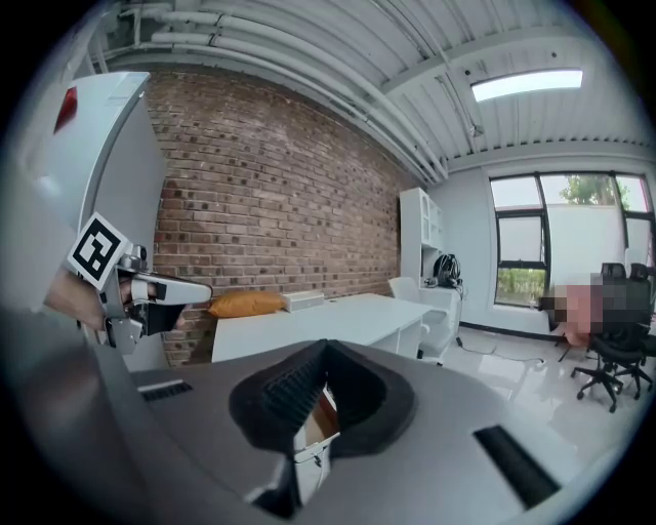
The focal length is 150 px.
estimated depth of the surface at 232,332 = 53.9 cm
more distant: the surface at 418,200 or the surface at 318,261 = the surface at 418,200
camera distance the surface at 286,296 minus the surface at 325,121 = -24.7 cm
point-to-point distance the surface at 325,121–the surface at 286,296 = 152.2 cm
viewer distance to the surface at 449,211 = 223.6 cm
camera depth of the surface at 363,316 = 81.7 cm
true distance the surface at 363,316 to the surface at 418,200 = 148.7 cm
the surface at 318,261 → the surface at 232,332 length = 73.1 cm
